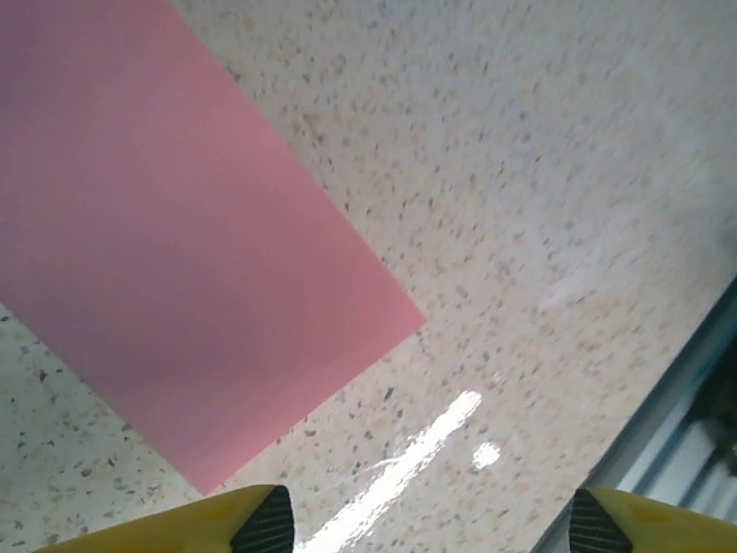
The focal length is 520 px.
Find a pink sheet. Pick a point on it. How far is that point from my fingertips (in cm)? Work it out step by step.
Where the fingertips would meet: pixel (430, 512), depth ≈ 9.3 cm
Pink sheet: pixel (173, 251), depth ≈ 17.5 cm
Ahead = object depth - fingertip depth = 17.5 - 9.3 = 8.2 cm
Right of the fingertips ≈ -8.6 cm
Down from the fingertips ≈ -5.8 cm
Distance = √(ahead² + right² + down²) = √(8.2² + (-8.6)² + (-5.8)²) = 13.2 cm
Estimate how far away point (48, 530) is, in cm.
15.2
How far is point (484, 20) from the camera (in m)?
0.247
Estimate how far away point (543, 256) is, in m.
0.249
